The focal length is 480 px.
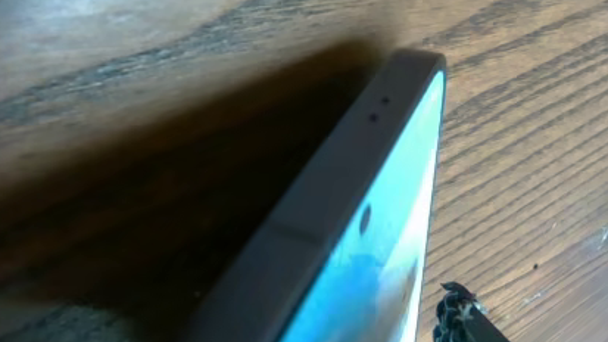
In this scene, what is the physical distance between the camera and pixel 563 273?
0.686 feet

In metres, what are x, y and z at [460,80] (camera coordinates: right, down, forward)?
(0.034, -0.020, 0.102)

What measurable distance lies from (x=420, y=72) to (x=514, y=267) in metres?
0.123

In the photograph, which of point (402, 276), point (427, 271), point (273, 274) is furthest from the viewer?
point (427, 271)

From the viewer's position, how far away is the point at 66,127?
6.3 cm

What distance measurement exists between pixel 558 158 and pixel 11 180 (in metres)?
0.147

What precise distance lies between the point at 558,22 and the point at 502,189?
49 mm

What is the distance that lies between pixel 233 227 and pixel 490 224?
9.1 cm

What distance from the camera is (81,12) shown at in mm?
57

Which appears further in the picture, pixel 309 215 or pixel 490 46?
pixel 490 46

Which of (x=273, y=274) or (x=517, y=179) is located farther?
(x=517, y=179)

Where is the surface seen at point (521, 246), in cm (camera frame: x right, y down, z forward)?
(7.7, 2.7, 16.6)

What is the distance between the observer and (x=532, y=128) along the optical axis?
0.130 meters

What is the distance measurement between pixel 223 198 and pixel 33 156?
0.029m

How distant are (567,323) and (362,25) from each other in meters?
0.246

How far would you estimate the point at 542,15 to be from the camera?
10.7 centimetres

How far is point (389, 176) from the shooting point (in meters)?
0.068

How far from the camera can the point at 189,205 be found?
0.079m

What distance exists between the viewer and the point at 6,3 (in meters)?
0.053

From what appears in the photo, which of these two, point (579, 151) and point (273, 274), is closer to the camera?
point (273, 274)

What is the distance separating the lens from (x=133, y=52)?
63 millimetres

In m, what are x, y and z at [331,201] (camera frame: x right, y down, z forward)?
(0.004, 0.004, 0.063)

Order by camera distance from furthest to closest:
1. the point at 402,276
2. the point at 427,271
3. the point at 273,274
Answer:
the point at 427,271, the point at 402,276, the point at 273,274
